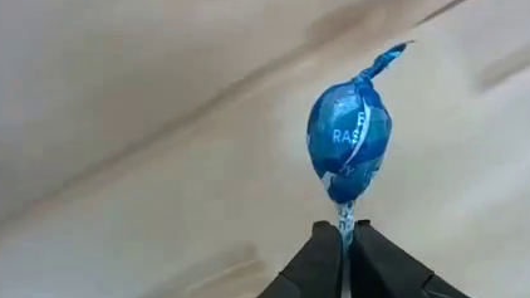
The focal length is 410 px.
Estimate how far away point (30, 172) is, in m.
0.161
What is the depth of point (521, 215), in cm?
20.0
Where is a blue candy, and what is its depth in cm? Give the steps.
Location: (349, 125)
Edge pixels: (310, 112), (391, 126)
Size in pixels = sqrt((391 - 310)^2 + (126 - 112)^2) = 82 px
Real size ≈ 1.9 cm
Distance from the camera = focal length * real size / size in pixels = 410 * 1.9 / 82 = 9.5 cm
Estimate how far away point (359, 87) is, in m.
0.093
